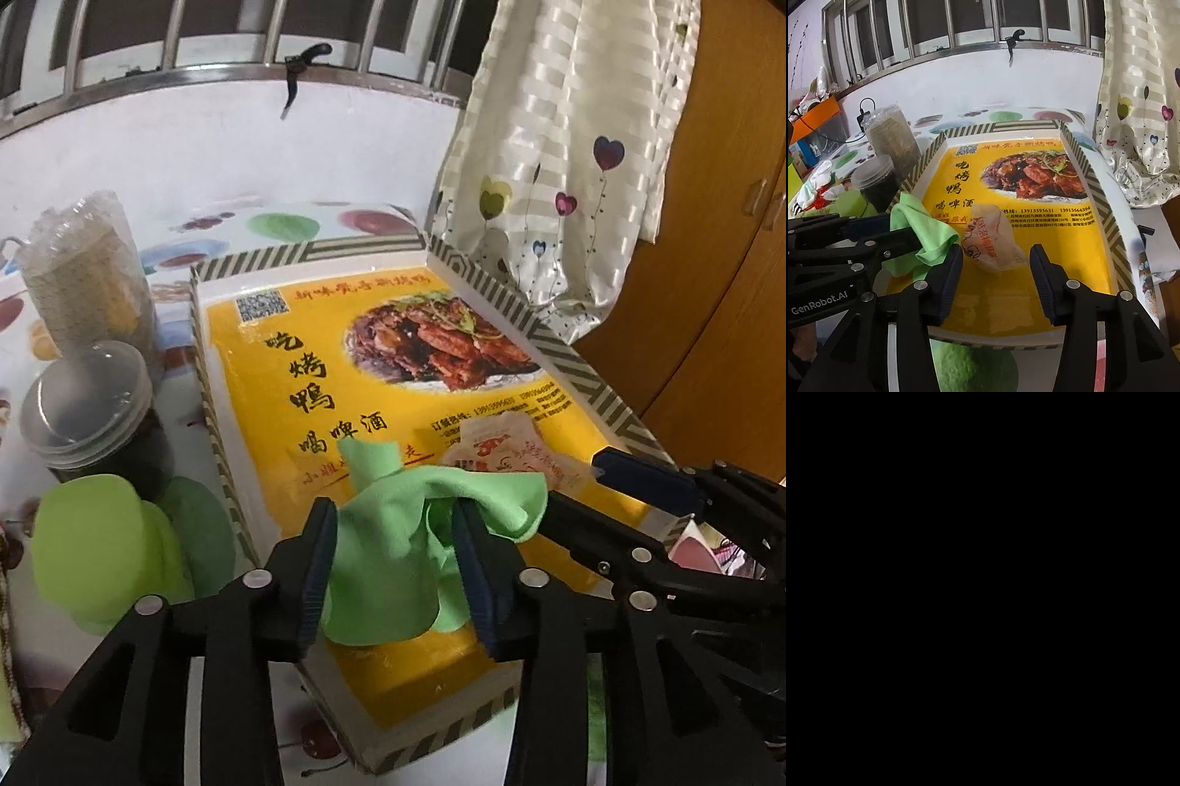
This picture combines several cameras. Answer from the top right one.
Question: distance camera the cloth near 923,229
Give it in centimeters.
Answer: 12.3

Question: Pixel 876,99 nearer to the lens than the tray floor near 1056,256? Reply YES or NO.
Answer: NO

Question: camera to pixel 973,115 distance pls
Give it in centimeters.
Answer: 49.8

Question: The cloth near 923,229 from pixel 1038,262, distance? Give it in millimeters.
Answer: 78

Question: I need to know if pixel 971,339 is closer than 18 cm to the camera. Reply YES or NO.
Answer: YES

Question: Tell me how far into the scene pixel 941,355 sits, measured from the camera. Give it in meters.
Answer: 0.106

